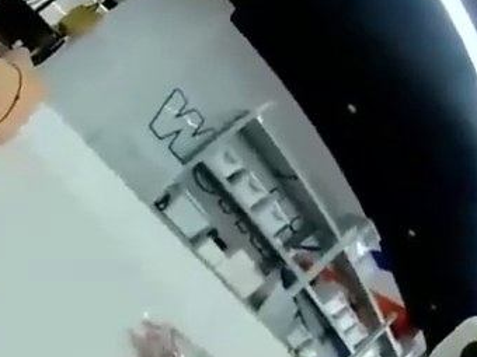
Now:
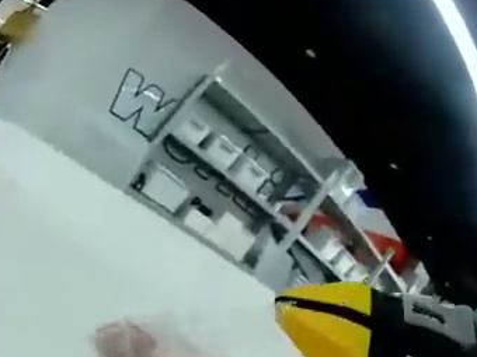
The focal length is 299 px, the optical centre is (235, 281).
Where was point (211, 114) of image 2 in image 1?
[245, 150]
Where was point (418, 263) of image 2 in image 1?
[418, 332]
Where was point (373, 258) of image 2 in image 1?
[375, 319]
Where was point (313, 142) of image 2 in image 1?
[338, 196]
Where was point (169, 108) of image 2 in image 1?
[205, 136]
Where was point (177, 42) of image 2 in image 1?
[226, 73]
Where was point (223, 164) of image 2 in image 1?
[248, 202]
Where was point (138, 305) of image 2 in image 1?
[162, 317]
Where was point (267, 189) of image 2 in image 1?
[284, 235]
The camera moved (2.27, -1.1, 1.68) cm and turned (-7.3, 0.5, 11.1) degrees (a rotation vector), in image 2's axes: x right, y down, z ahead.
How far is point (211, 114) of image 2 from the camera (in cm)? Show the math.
Same point in image 1: (245, 150)
Lens distortion: too large to triangulate
Depth by eye ≈ 259.1 cm
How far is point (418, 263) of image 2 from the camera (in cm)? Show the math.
Same point in image 1: (418, 332)
Lens distortion: too large to triangulate
Depth by eye ≈ 470.1 cm
